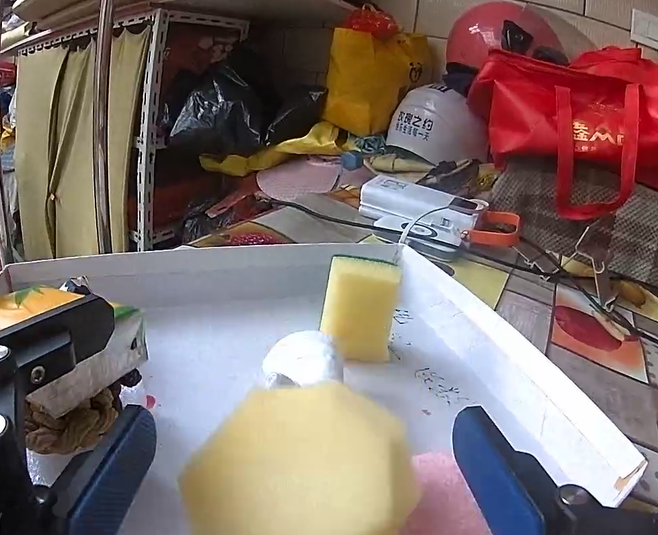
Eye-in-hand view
Taking depth into account, the pink cloth @ 444,532 and the point at 97,279 are 24 cm apart.
Taking depth into account, the point at 446,123 and the point at 409,58 are 18 cm apart.
Taking depth into account, the point at 438,328 and the point at 518,17 are 68 cm apart.
